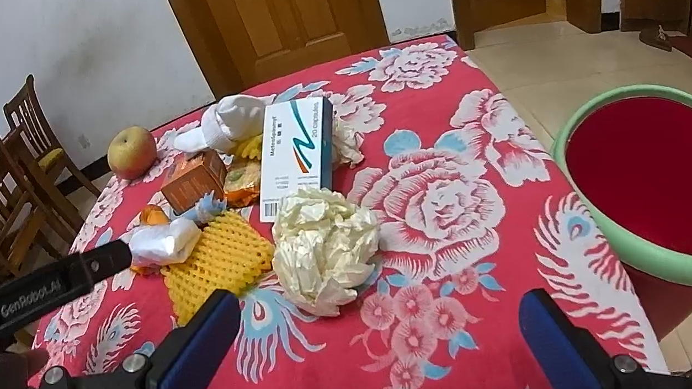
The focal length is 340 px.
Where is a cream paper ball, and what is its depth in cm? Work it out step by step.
Location: (325, 248)
Endpoints: (302, 309), (342, 194)
Span in the image = √((342 − 302)² + (309 − 194)²) = 122 px
Physical span ≈ 6.8 cm
Depth = focal length × physical span / span in the image = 340 × 6.8 / 122 = 19.0 cm
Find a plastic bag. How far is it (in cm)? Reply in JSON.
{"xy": [165, 243], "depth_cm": 20.9}
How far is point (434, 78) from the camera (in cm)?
35.3
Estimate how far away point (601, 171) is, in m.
0.362
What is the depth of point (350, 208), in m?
0.197
